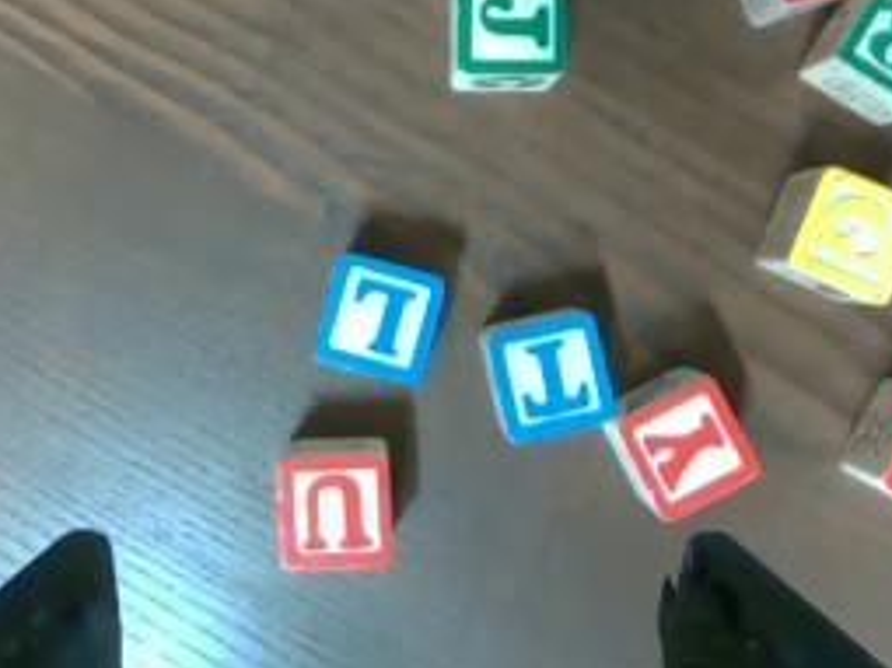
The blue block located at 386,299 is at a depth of 31 cm.
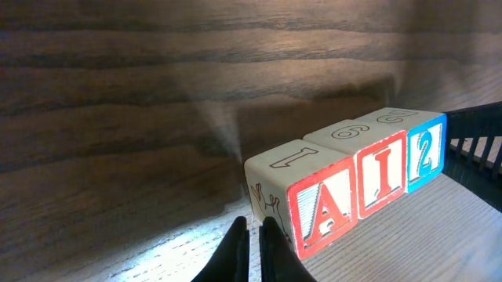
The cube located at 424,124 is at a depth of 11 cm.
